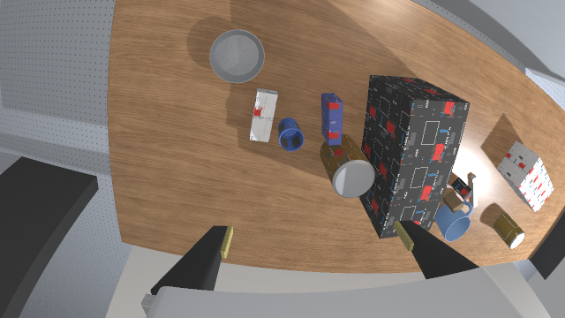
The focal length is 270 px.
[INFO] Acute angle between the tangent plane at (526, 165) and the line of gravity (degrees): 1
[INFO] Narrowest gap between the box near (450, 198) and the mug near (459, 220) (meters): 0.007
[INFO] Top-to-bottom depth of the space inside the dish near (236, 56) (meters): 0.020
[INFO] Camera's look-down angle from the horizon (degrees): 61
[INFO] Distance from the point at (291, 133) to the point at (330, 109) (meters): 0.100
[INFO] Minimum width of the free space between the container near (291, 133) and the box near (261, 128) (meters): 0.013
